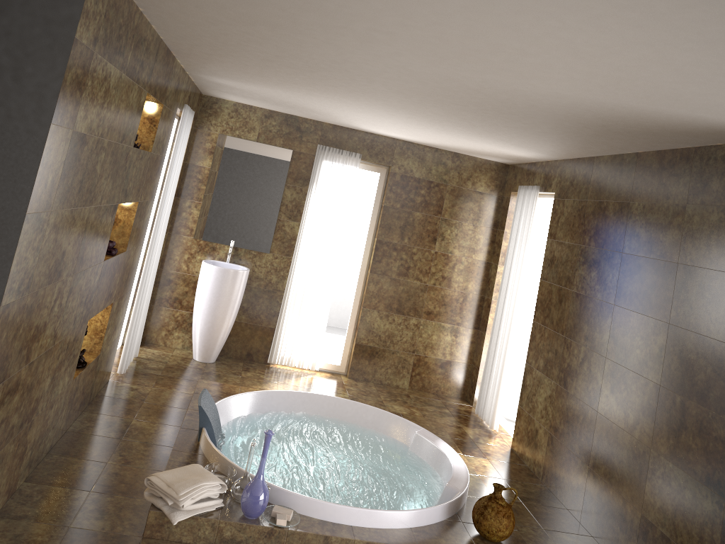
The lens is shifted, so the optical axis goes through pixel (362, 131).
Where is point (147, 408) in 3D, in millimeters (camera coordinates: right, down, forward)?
(-1540, 1986, 4386)

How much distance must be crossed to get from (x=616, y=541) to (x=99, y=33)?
4.03 meters

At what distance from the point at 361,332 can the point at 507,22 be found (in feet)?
15.5

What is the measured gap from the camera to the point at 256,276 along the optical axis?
6.17 metres

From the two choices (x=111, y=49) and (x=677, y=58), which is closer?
(x=677, y=58)

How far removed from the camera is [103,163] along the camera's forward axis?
325 cm

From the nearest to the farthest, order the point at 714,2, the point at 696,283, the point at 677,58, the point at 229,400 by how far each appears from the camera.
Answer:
the point at 714,2 → the point at 677,58 → the point at 696,283 → the point at 229,400

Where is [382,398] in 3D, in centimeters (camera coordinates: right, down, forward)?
(19, 253, 579)

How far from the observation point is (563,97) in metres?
3.22

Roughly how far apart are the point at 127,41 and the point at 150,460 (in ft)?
8.07

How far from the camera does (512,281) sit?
5.79 metres

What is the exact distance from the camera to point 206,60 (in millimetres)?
4345

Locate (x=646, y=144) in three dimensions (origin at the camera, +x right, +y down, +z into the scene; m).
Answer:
(1.84, 0.08, 3.98)

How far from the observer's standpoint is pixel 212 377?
5357 mm

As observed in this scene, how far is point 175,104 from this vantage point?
4881 millimetres

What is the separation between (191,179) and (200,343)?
1576mm

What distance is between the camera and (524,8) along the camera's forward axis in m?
2.11

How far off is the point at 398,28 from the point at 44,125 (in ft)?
4.87

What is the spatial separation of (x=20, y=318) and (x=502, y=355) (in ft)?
14.2

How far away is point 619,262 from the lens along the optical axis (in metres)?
4.24

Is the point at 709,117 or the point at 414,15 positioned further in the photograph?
the point at 709,117

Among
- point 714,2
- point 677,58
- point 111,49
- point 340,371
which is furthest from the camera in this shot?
point 340,371

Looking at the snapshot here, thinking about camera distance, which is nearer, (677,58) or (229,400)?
(677,58)
